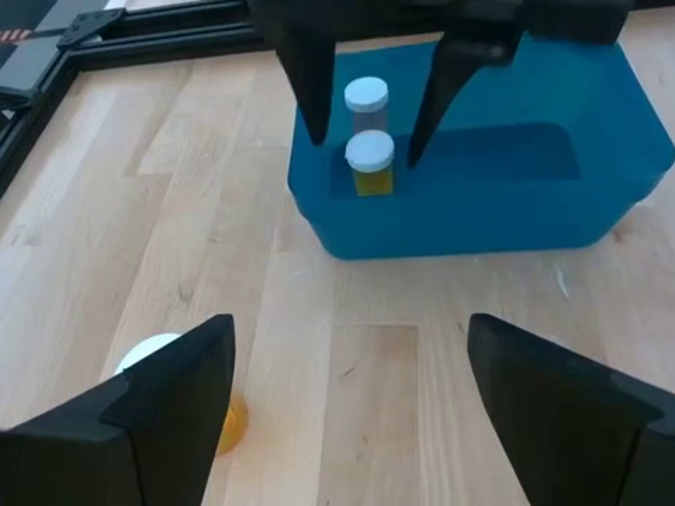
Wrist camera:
Mirror this picture across its vertical midline: is the blue bin @ (551, 149) now right or left of centre? left
Would the blue bin @ (551, 149) have to move rightward in the picture to reach its centre? no
